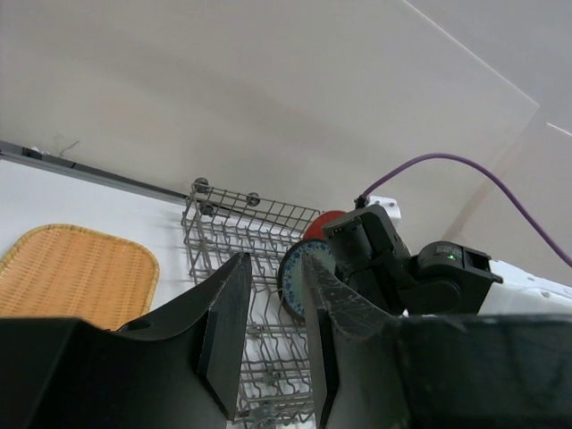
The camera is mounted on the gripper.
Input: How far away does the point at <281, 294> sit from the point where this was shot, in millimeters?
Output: 652 millimeters.
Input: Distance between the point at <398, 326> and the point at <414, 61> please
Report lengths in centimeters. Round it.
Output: Roughly 84 centimeters in a straight line.
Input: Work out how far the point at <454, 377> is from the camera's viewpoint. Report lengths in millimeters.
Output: Close to 31 millimeters.
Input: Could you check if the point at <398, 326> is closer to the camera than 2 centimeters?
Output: no
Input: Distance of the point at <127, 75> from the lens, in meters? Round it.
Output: 0.64 meters or so.
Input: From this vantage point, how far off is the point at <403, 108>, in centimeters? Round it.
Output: I'd estimate 81 centimeters.
